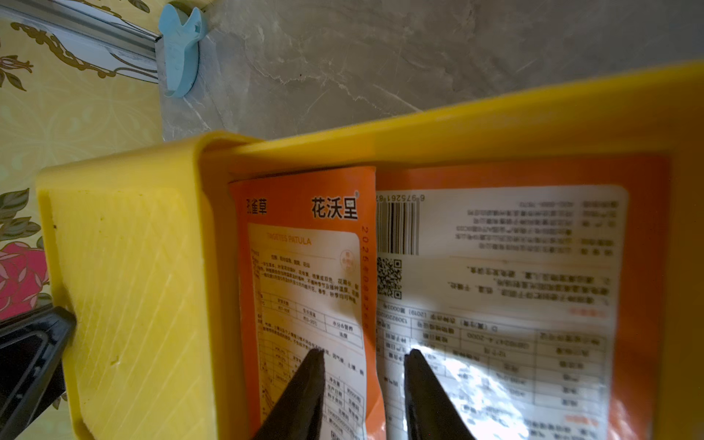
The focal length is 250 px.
### How far would I have to move to get from the spot at pixel x=608, y=399 to the spot at pixel x=163, y=256 in a straight line in m?
0.151 meters

### How far would I have to move to get from the spot at pixel x=602, y=213 to the spot at pixel x=332, y=215 in a straight line in m?
0.089 meters

### How far would I have to move to get from the spot at pixel x=573, y=47 to the spot at pixel x=92, y=381 in a straight line in m?
0.398 meters

### Quick one: the spot at pixel x=499, y=261 nearer the lens than the spot at pixel x=573, y=47? Return a boolean.
true

### I'm trying to tell which is farther from the camera, the spot at pixel x=332, y=215 or the spot at pixel x=92, y=381.
the spot at pixel x=92, y=381

### What's the range from the camera to the spot at pixel x=163, y=256 in m?
0.083 meters

